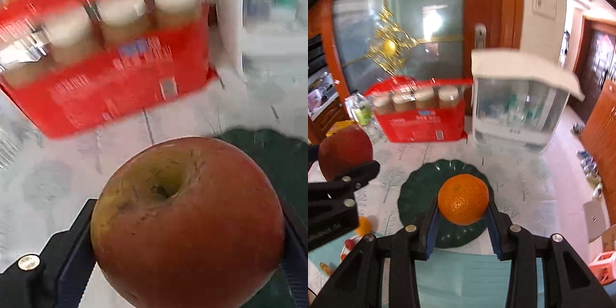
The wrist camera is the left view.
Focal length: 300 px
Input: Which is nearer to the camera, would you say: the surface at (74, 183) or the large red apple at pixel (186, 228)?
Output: large red apple at pixel (186, 228)
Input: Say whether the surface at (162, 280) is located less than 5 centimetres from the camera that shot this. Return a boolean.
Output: False
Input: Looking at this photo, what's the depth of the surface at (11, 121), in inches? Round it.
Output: 19
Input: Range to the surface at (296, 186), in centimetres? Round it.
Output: 33
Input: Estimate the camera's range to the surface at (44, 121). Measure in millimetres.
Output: 398
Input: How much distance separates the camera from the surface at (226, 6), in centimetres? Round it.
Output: 36
